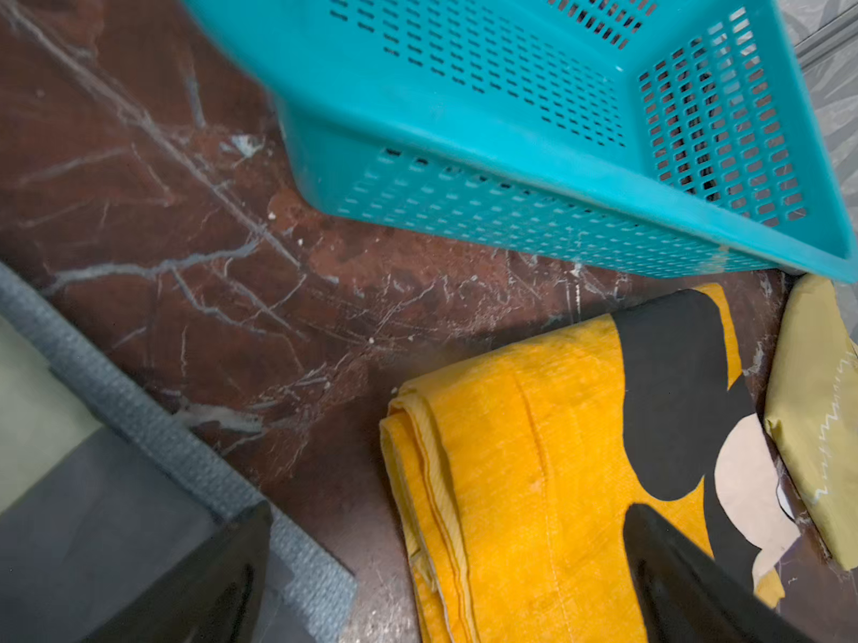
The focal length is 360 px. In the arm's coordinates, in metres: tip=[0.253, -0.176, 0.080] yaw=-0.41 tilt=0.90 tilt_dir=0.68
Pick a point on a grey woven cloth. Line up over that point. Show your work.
Grey woven cloth: pixel (154, 434)
Where the gripper would land: (362, 490)
Gap right in the image ≈ -0.074 m
Gap up in the image ≈ 0.022 m
Image right, in the arm's axes = (cos(yaw), sin(yaw)) = (cos(-0.41), sin(-0.41)) = (0.917, -0.399)
Image up, in the arm's axes = (-sin(yaw), cos(yaw)) = (0.399, 0.917)
Move = gap right × image right + gap up × image up = -0.074 × (0.917, -0.399) + 0.022 × (0.399, 0.917) = (-0.059, 0.050) m
Target = tip + move = (0.253, -0.176) + (-0.059, 0.050) = (0.194, -0.126) m
Distance to move = √((-0.059)² + 0.050²) = 0.077 m
Lined up before moving (within 0.02 m)? 0.077 ≥ 0.02, so no
